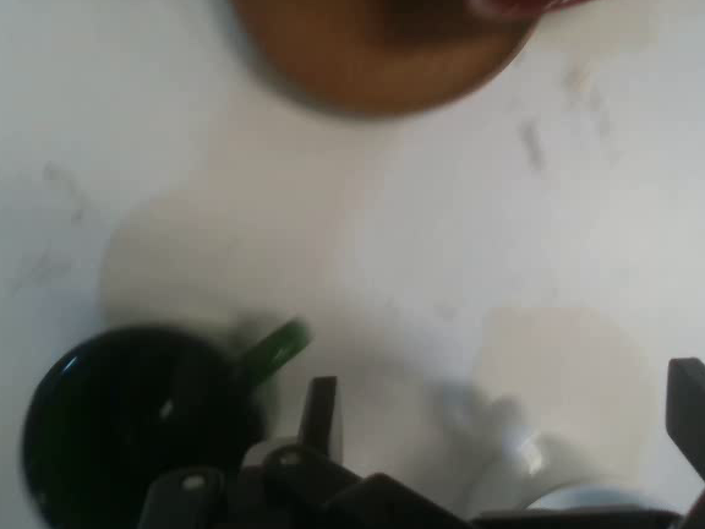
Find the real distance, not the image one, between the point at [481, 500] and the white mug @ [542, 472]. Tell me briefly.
The actual distance between the point at [481, 500] and the white mug @ [542, 472] is close to 32mm.

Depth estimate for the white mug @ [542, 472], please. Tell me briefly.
The camera is separated from the white mug @ [542, 472] by 348mm.

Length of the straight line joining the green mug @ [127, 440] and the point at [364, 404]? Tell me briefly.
The actual distance between the green mug @ [127, 440] and the point at [364, 404] is close to 106mm.

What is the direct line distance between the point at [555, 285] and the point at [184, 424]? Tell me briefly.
The point at [555, 285] and the point at [184, 424] sit about 180mm from each other.

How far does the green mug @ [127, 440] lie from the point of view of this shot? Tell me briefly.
The z-distance from the camera to the green mug @ [127, 440] is 323mm.

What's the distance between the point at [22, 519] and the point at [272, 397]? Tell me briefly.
Measured in 3D, the distance from the point at [22, 519] to the point at [272, 397] is 129mm.

